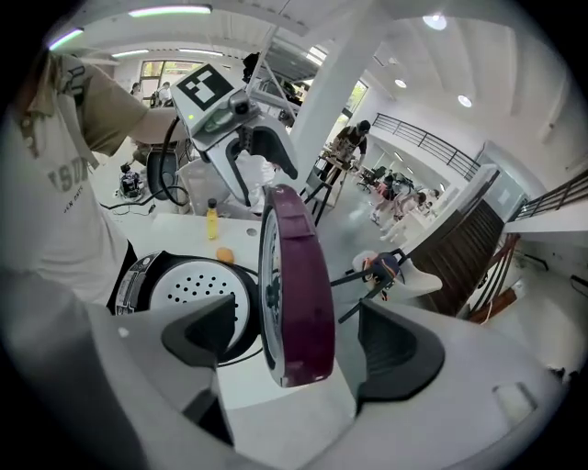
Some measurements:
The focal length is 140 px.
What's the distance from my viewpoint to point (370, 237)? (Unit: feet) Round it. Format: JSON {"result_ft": 8}
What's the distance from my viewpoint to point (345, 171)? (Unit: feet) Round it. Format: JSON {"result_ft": 7}
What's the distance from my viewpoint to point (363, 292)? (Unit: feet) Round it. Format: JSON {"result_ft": 5}
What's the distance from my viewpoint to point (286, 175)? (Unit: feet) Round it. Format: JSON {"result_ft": 4}
